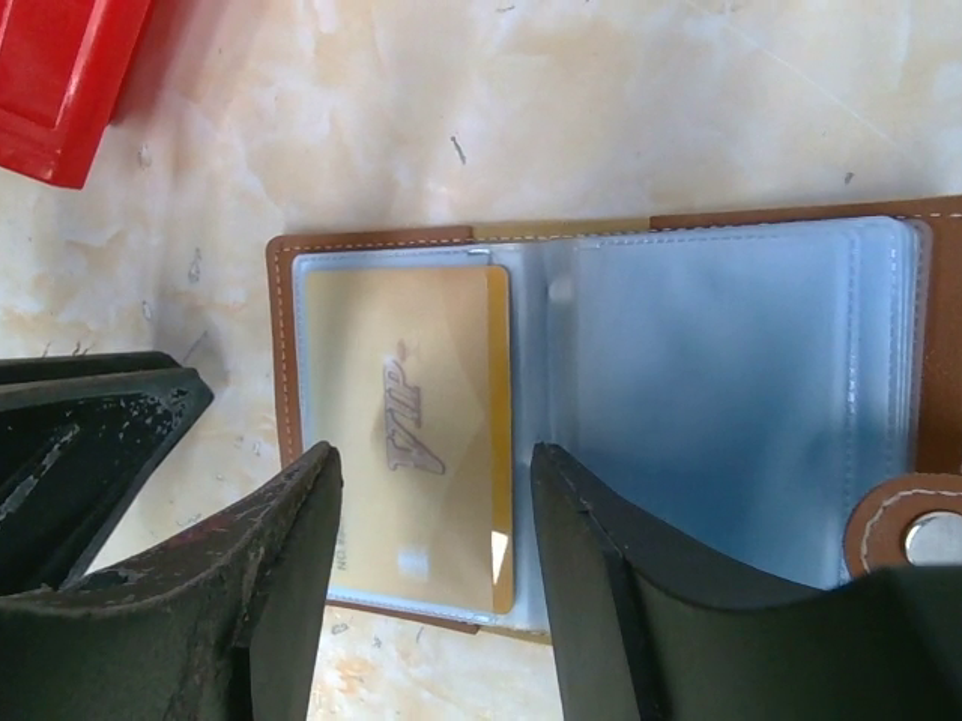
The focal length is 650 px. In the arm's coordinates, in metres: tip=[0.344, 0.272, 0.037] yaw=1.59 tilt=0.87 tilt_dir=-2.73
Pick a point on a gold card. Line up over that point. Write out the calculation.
Gold card: pixel (405, 371)
Going straight down, the gripper lands at: (451, 448)
Error right in the picture ≈ -0.012 m
Error up in the picture ≈ 0.017 m
Picture right, in the arm's axes = (cos(yaw), sin(yaw)) = (cos(1.59), sin(1.59)) = (-0.019, 1.000)
Picture up, in the arm's axes = (-sin(yaw), cos(yaw)) = (-1.000, -0.019)
Move = error right × picture right + error up × picture up = -0.012 × (-0.019, 1.000) + 0.017 × (-1.000, -0.019) = (-0.017, -0.012) m
Target = tip + move = (0.344, 0.272) + (-0.017, -0.012) = (0.327, 0.260) m
Length of the move = √((-0.017)² + (-0.012)²) = 0.021 m
Lined up to begin with (within 0.02 m)? 0.021 ≥ 0.02, so no
